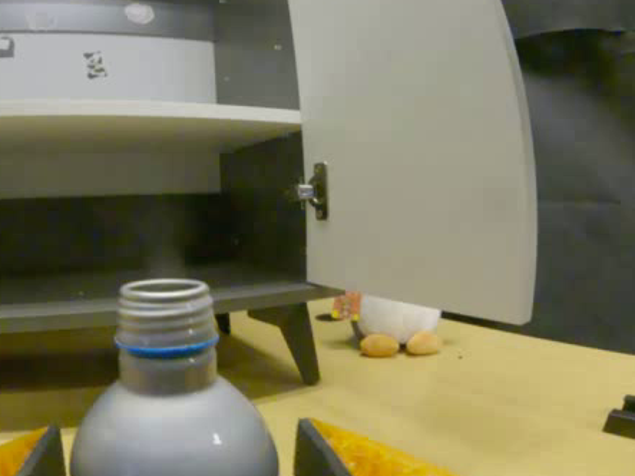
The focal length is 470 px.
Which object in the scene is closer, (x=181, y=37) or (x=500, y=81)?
(x=500, y=81)

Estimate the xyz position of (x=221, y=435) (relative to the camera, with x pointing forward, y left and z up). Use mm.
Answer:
(110, 22, -60)

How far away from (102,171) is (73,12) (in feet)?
0.976

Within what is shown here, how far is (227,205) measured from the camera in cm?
63.8

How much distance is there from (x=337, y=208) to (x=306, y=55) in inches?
7.30

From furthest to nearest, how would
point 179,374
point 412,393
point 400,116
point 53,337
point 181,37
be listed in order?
point 181,37
point 53,337
point 412,393
point 400,116
point 179,374

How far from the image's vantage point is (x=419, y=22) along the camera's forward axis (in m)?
0.315

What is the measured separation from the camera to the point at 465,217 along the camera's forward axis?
31.1 cm

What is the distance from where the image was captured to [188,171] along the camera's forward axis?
64.0cm

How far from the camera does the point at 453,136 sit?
0.311m

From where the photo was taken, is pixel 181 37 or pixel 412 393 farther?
pixel 181 37

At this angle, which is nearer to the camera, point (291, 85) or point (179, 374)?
point (179, 374)

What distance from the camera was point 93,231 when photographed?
1.858 ft

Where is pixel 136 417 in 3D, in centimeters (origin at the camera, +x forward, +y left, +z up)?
(10.6, 4.4, -5.5)

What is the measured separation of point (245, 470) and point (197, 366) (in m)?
0.037

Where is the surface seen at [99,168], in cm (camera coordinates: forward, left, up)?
(56.1, 29.0, 10.8)

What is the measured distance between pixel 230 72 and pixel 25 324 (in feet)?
1.619

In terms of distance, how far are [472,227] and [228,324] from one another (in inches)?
18.65

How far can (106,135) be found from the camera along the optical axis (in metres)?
0.426

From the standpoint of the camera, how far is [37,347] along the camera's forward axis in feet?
1.741

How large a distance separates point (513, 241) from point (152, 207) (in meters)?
0.494

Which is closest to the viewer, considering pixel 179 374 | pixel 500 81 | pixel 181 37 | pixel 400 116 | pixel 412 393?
pixel 179 374

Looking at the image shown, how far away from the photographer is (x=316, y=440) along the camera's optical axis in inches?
5.35
